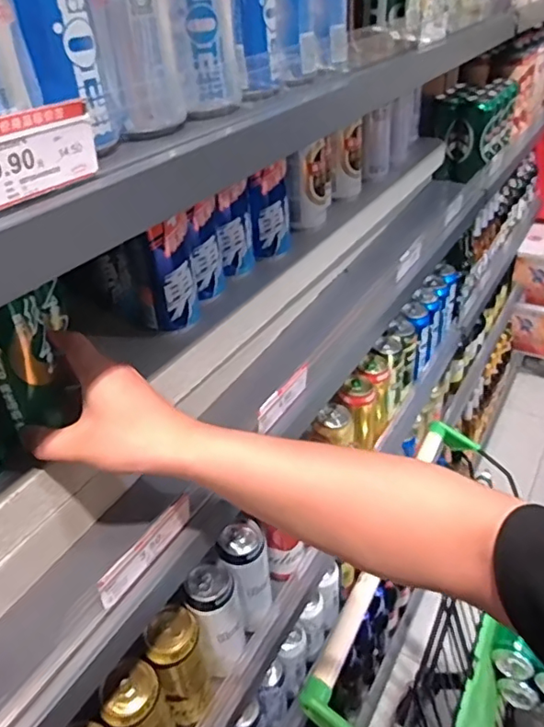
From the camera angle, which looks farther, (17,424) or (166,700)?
(166,700)

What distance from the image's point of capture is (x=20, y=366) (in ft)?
1.346

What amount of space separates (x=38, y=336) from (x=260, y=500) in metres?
0.212

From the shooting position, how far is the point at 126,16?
316mm

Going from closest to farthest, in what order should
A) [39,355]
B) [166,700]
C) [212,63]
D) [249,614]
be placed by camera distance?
[212,63]
[39,355]
[166,700]
[249,614]

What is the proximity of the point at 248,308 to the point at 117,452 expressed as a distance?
0.301 meters

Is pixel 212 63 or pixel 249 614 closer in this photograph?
pixel 212 63

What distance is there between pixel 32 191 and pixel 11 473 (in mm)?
255

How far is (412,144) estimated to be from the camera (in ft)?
3.455

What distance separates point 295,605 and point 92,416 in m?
0.556

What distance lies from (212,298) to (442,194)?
79.5 cm

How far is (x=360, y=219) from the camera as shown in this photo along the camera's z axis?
2.956 ft

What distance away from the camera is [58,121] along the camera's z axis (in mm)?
261

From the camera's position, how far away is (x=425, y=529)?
0.407 m

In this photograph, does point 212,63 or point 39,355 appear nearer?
point 212,63

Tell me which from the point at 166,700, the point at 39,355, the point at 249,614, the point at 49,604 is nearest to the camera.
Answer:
the point at 39,355

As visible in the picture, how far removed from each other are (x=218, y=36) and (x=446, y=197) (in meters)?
0.954

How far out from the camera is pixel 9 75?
24.2 cm

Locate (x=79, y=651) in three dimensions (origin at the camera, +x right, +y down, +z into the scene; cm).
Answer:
(-15.4, 22.5, 44.6)

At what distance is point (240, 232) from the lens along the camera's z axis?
2.099ft

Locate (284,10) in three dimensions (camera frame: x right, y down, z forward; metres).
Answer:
(0.010, -0.300, 0.439)

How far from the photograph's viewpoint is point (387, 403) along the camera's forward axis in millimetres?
1056

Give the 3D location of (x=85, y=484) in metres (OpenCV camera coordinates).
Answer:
(-0.173, 0.109, 0.505)
